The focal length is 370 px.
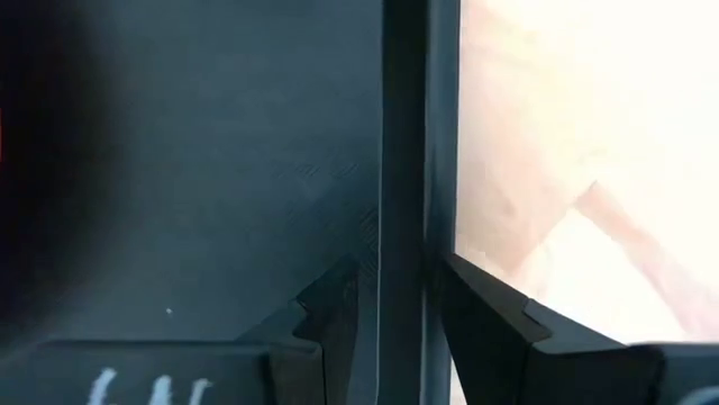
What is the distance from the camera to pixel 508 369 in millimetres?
64

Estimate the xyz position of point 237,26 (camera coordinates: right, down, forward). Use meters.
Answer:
(-0.042, -0.060, 0.121)

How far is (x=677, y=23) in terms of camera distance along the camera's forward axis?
0.374 ft

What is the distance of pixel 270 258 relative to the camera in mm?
126

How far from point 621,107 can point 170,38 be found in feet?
0.499

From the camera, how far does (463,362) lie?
3.30 inches

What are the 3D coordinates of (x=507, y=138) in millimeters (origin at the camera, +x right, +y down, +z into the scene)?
(48, -22, 120)

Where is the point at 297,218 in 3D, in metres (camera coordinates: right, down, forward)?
(-0.022, 0.005, 0.124)

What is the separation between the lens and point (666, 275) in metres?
0.123

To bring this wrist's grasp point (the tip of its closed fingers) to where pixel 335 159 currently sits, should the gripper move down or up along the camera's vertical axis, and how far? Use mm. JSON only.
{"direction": "up", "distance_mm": 34}

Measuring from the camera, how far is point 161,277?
0.418ft

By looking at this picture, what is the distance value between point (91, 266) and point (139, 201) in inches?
1.17

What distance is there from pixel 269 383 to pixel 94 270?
12.7cm

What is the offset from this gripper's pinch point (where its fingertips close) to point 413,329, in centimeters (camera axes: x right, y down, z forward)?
(0.7, 2.3, 1.1)

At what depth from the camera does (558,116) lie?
118 millimetres

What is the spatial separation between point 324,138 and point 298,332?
0.249ft

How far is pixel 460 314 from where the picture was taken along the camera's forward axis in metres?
0.085

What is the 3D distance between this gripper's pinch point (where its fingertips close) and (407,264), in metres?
0.013

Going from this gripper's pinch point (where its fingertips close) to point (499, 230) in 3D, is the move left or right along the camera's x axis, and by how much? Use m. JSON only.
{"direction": "right", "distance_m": 0.036}

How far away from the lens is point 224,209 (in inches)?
4.93

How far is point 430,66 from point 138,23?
0.100m

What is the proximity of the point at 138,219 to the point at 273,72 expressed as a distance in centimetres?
7.0
